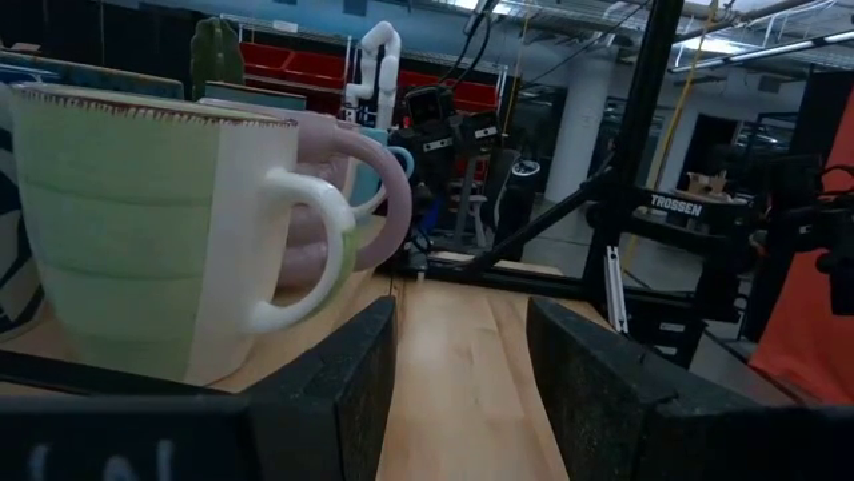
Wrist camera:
Need depth of the handle at (x=291, y=189) from the camera. (Unit: inches) Digits only.
6.0
How far must the end effector move forward until its tips are level with the ribbed lavender mug at (x=334, y=142)? (Unit: inches) Digits only.
6.1
How do I reposition the tool tip sideways and up or down so it's aimed at the handle at (x=291, y=189)? (Unit: inches) Digits only. Count right and up as positive.
(-2.3, +0.9)
If I want the fingers aimed exactly at the ribbed lavender mug at (x=334, y=142), how do I shift them without going forward? (Unit: inches) Digits only. Count right and up as positive.
(-2.6, +1.0)
